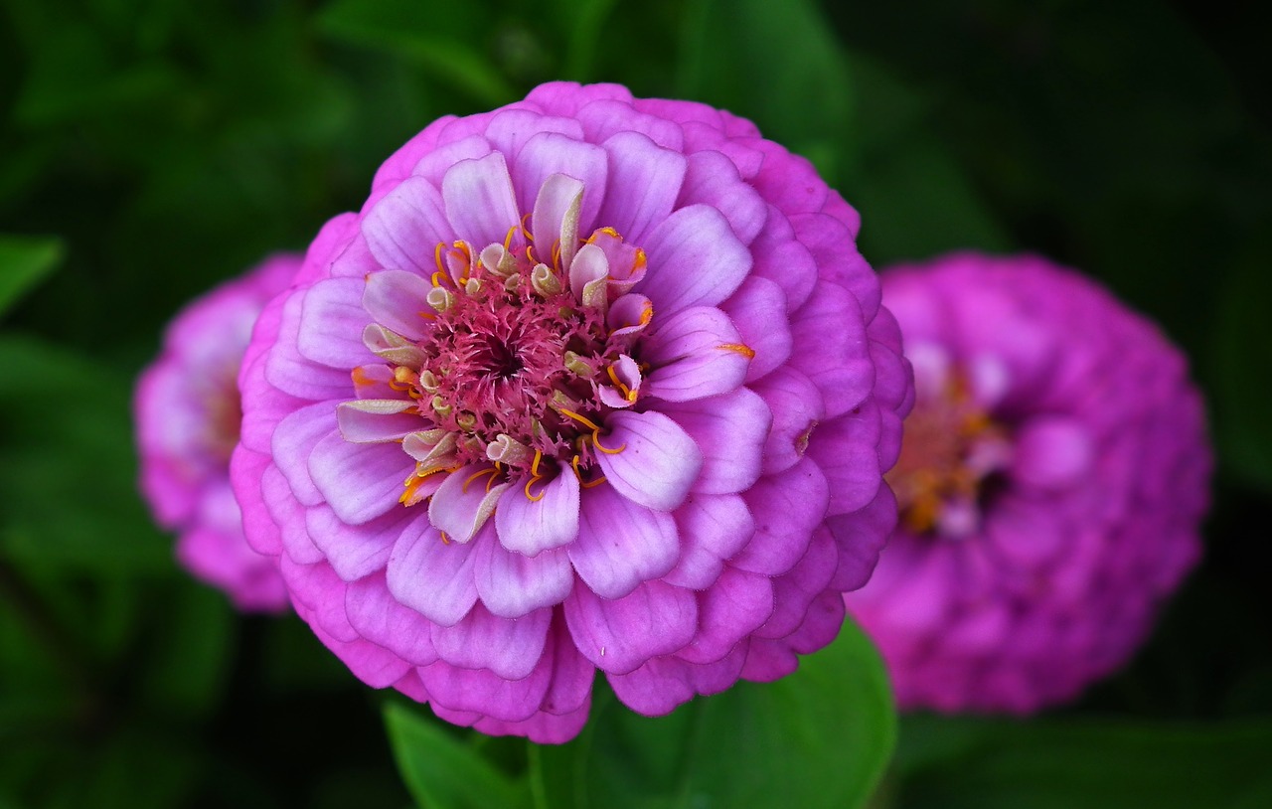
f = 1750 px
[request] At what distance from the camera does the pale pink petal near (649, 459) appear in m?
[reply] 0.180
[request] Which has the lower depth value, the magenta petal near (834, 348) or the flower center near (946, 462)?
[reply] magenta petal
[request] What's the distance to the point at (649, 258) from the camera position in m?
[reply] 0.191
